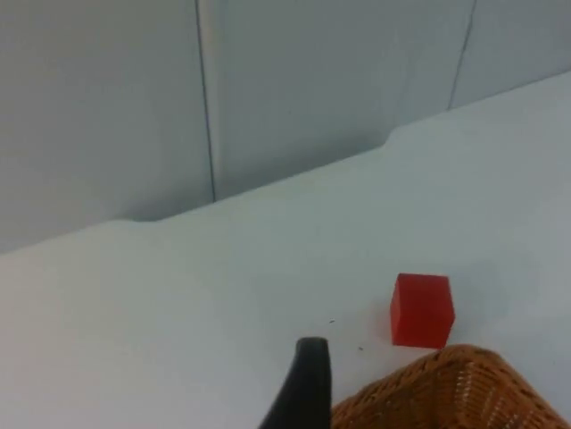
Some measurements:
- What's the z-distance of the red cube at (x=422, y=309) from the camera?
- Around 50cm
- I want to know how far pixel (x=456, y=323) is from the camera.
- Around 55cm
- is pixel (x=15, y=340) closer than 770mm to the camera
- Yes
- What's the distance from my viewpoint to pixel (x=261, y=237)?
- Around 64cm
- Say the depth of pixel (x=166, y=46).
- Around 56cm
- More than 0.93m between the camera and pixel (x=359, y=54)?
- No
